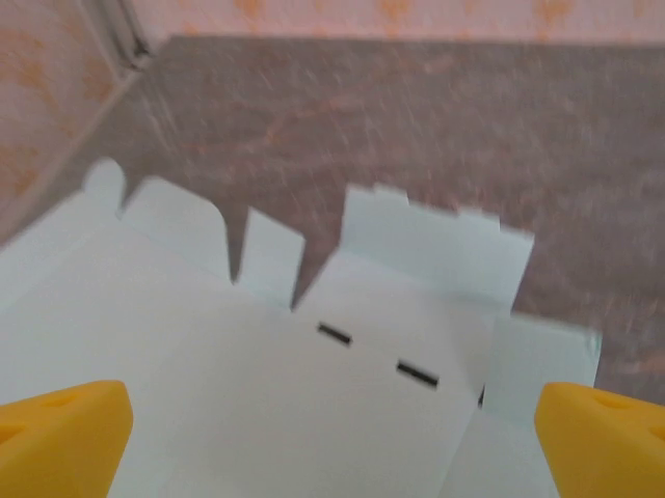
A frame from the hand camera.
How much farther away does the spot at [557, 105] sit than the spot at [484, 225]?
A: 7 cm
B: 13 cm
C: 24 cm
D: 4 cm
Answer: B
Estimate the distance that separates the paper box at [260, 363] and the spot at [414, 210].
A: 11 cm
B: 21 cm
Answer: A
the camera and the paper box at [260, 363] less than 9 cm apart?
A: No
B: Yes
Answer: A
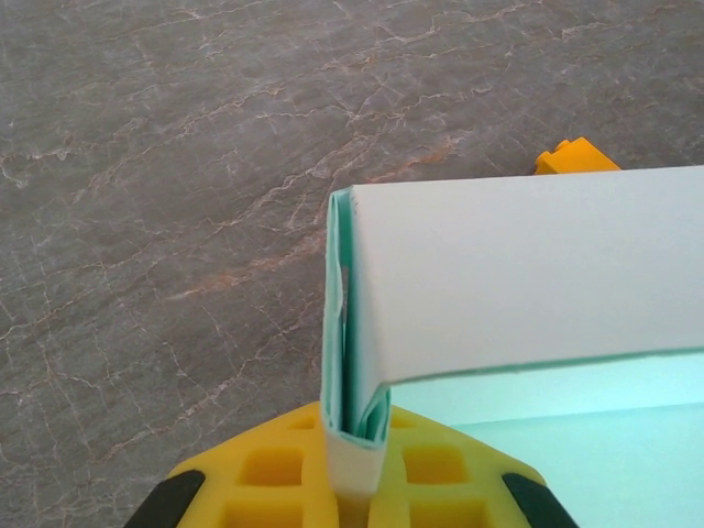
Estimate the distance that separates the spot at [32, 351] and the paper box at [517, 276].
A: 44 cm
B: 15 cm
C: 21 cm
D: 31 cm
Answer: C
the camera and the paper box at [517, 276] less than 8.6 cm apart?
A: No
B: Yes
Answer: B
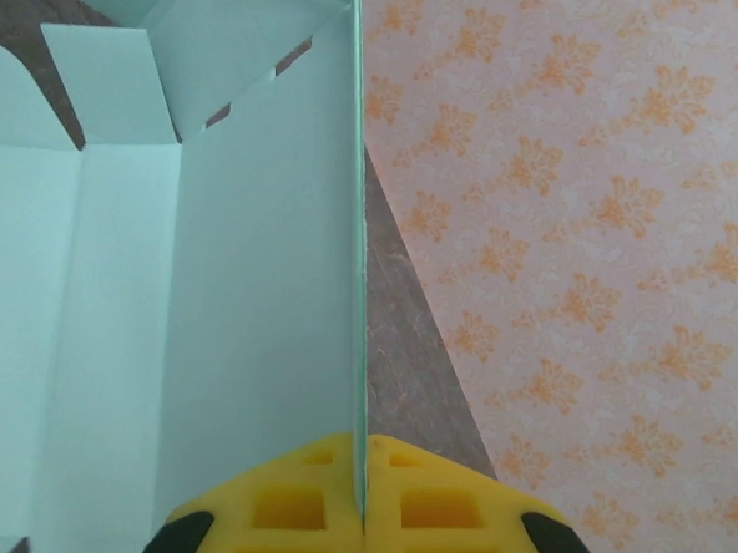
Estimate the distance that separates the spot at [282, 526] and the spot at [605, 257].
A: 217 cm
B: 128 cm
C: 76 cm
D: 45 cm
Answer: D
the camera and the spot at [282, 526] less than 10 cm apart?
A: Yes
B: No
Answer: A
